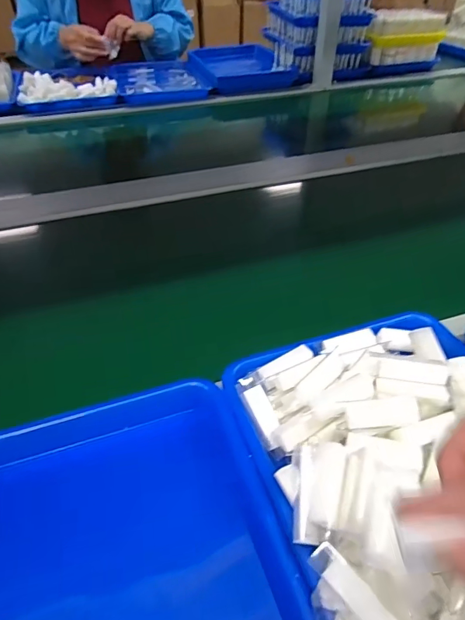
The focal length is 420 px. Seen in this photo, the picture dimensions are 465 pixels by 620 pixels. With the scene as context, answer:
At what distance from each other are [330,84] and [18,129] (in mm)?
832

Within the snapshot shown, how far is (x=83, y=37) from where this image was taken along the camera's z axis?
3.693ft

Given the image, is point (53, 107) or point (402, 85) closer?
point (53, 107)

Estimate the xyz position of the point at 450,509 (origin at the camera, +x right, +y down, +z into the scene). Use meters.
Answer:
(0.087, 0.079, 0.169)

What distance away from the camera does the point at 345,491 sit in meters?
0.291

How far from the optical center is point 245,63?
1.339 metres

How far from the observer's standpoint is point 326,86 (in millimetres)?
1183

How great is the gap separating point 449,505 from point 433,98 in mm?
2121

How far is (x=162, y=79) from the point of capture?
1208 millimetres

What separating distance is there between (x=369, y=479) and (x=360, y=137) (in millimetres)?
1344

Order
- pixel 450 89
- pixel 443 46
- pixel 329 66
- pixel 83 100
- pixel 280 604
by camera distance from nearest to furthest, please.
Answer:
pixel 280 604 < pixel 83 100 < pixel 329 66 < pixel 443 46 < pixel 450 89

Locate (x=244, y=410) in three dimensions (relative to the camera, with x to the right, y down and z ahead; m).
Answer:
(0.011, 0.090, 0.379)

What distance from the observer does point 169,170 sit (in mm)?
1628

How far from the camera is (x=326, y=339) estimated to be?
435mm

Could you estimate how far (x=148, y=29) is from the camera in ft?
4.187

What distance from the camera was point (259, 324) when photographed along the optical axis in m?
1.655

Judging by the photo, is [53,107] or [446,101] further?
[446,101]

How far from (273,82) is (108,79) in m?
0.434

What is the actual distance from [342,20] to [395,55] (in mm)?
234

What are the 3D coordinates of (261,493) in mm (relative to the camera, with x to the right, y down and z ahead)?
(22, 141, 327)

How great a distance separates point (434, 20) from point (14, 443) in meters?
1.404

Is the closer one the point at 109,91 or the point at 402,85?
the point at 109,91

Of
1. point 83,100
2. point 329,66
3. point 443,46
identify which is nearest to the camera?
point 83,100
